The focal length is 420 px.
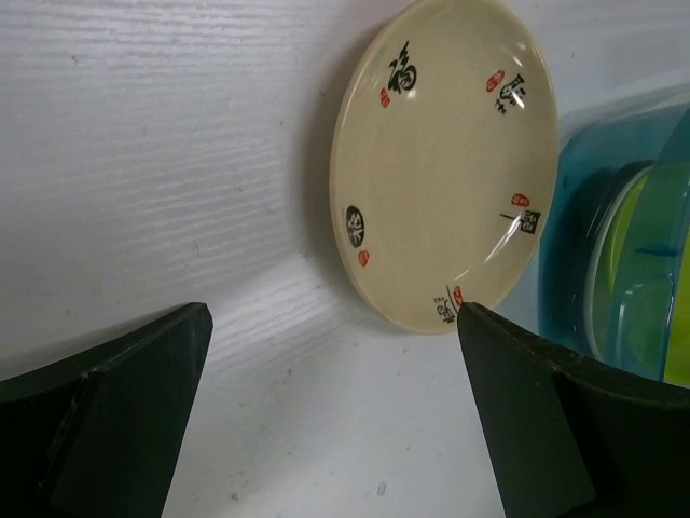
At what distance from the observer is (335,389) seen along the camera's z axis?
0.198 meters

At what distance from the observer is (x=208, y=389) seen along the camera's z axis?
160 millimetres

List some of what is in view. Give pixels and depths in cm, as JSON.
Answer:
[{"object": "marked cream plate", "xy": [447, 163], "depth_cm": 20.6}]

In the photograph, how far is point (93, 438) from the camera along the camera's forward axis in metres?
0.083

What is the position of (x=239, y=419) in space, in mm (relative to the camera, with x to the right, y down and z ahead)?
(-44, 63, 171)

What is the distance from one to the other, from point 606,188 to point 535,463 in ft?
0.750

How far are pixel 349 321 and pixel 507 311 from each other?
0.125 meters

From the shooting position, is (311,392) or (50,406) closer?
(50,406)

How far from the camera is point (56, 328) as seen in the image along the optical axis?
126 millimetres

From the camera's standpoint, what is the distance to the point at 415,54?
176 mm

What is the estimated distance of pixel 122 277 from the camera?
134 millimetres

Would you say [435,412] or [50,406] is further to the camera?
[435,412]

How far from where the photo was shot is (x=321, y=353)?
188 millimetres

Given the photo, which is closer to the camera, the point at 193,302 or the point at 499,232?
the point at 193,302

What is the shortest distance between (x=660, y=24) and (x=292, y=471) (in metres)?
0.384

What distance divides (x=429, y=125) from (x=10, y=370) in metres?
0.181

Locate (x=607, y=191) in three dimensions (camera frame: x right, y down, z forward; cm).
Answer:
(16.2, -4.6, 26.2)

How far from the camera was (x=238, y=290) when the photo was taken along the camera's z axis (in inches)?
6.22
